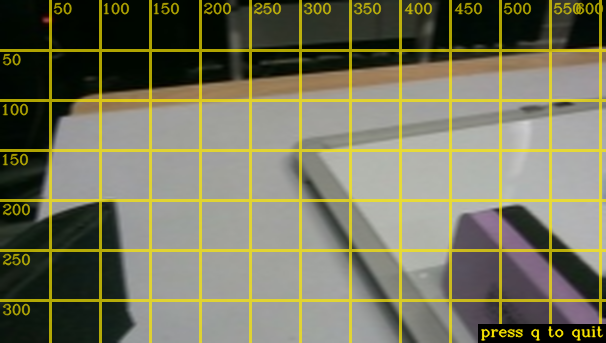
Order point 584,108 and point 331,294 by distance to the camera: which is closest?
Point 331,294 is in front.
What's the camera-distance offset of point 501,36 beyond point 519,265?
7.7 feet farther.
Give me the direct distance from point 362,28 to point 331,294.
Straight line: 5.8 feet.
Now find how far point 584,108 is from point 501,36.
Looks like 7.7 feet.
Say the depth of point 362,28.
I'd say 6.2 feet.
